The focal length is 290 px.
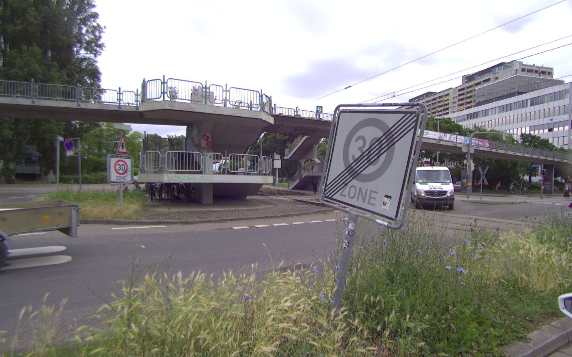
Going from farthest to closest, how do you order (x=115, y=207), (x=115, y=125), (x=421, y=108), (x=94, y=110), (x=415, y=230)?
1. (x=115, y=125)
2. (x=94, y=110)
3. (x=115, y=207)
4. (x=415, y=230)
5. (x=421, y=108)

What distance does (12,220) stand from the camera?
442 cm

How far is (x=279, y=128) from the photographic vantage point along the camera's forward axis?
24.9 meters

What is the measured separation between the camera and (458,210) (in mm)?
14584

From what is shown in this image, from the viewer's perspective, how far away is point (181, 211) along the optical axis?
11.2 m

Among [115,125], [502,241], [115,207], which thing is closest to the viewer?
[502,241]

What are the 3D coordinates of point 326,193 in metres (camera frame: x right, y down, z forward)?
(0.36, 0.11, 2.73)

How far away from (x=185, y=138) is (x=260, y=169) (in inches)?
356

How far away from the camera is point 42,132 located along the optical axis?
3422cm

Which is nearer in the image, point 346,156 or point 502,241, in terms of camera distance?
point 346,156

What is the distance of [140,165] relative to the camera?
12.3 meters

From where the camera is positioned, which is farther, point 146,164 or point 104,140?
point 104,140

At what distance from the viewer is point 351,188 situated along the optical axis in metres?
2.51

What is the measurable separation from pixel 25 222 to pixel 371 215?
10.3 meters

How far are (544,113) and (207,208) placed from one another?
329ft

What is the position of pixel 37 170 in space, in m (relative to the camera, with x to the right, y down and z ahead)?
(-37.76, -1.46, 44.10)

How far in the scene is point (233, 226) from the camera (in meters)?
8.56

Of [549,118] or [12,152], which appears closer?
[12,152]

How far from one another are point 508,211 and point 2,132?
45.0 m

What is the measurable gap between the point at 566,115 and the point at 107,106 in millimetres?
99642

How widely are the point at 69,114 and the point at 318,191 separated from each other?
21.8 metres

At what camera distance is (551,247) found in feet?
14.3

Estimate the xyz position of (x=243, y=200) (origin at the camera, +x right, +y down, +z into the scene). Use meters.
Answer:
(-2.40, 1.04, 15.68)
